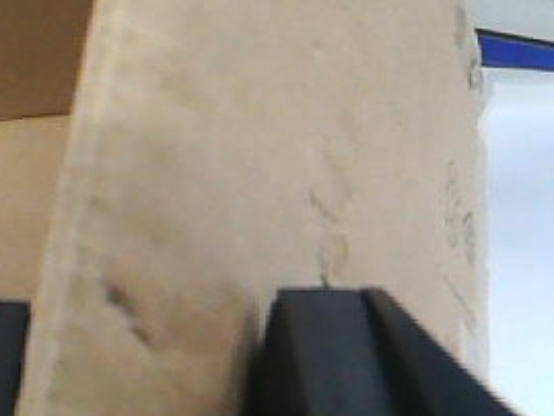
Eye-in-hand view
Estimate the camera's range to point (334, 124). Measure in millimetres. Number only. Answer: 140
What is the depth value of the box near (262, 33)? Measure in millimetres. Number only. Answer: 109
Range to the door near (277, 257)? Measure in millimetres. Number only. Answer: door not visible
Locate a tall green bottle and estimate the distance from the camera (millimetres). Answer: tall green bottle not visible
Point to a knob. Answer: not visible
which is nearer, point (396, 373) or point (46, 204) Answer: point (396, 373)
